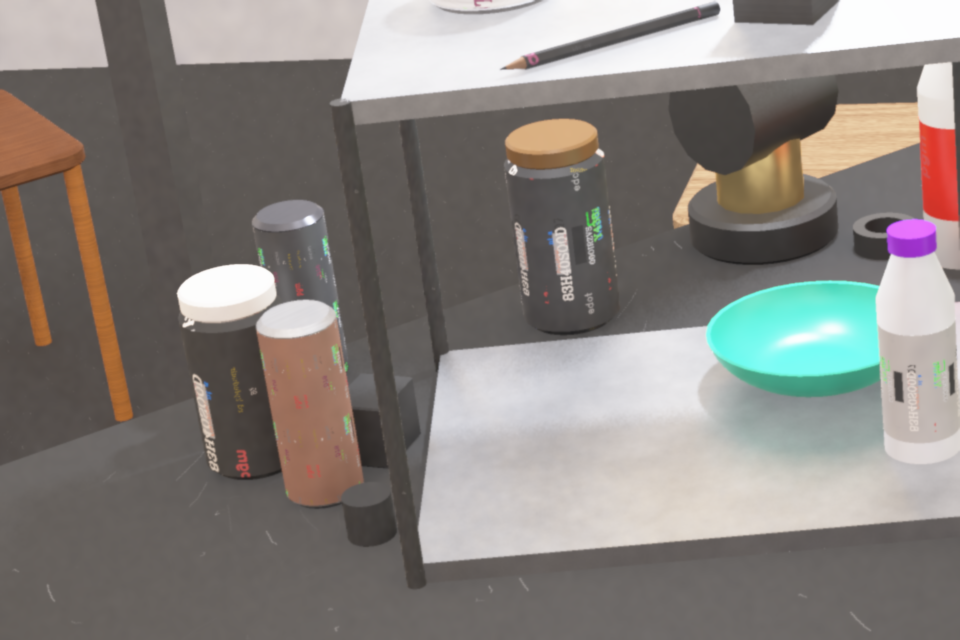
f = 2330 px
the depth at the bowl @ 801,338? 1.66 m
depth from camera for the can @ 309,402 1.53 m
Looking at this photo, is the pencil @ 614,36 or the surface at 485,462 farther from where the picture was taken? The surface at 485,462
Which is nearer to us in this shot, the cap @ 369,514 or the surface at 151,37? The cap @ 369,514
please estimate depth for the surface at 870,258 1.82 m
Which of the two, the surface at 801,121 or the surface at 567,616, is further from the camera? The surface at 801,121
